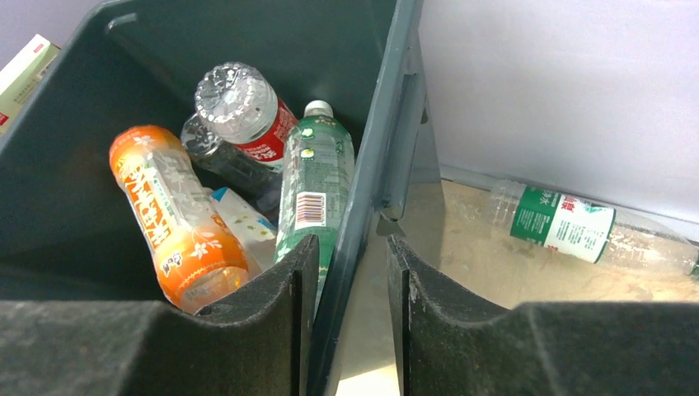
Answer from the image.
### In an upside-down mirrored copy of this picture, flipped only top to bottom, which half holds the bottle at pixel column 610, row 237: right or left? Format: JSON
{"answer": "right"}

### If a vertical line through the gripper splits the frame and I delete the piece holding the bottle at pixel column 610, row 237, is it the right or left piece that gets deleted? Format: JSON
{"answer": "right"}

